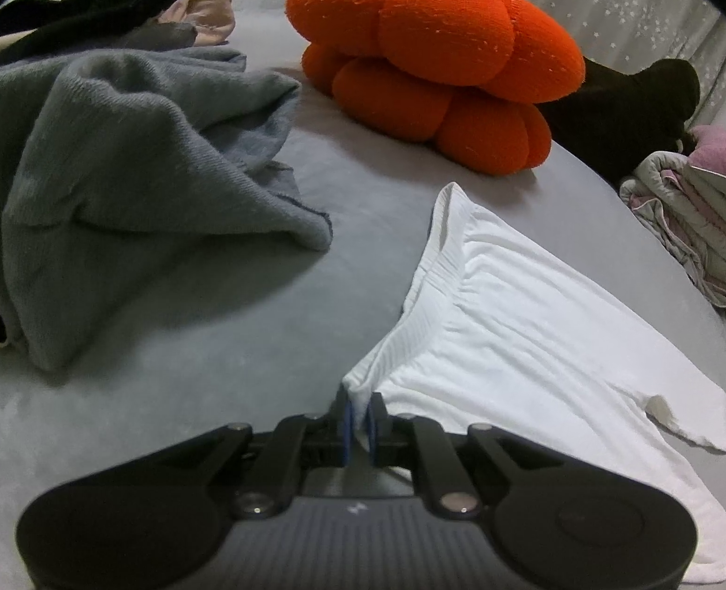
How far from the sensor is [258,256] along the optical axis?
18.5cm

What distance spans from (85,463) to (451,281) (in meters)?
0.225

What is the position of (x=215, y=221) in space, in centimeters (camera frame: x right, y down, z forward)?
(-6.1, -3.2, 13.4)

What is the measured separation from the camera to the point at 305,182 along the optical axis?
0.244m

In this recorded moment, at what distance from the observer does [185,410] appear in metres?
0.121

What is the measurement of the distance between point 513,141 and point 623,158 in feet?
2.065

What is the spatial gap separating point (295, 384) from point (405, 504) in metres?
0.095

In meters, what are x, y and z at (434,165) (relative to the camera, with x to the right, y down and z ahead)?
(0.074, -0.135, 0.337)

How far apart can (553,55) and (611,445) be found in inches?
12.65

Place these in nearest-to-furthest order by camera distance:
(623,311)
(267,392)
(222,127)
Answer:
(267,392) < (222,127) < (623,311)

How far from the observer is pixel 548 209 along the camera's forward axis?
0.378 m

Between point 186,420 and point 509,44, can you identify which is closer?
point 186,420

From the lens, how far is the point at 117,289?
0.418 feet

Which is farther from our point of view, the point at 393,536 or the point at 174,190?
the point at 174,190

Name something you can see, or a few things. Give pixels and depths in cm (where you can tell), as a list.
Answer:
- crumpled grey sweater (127, 185): 10.1 cm
- dark garment (636, 110)
- orange cushion (435, 68): 25.0 cm
- white leggings (514, 325): 21.5 cm

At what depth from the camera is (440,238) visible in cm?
24.8

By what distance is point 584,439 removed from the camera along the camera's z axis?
17.5 cm

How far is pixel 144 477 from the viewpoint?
0.190 feet
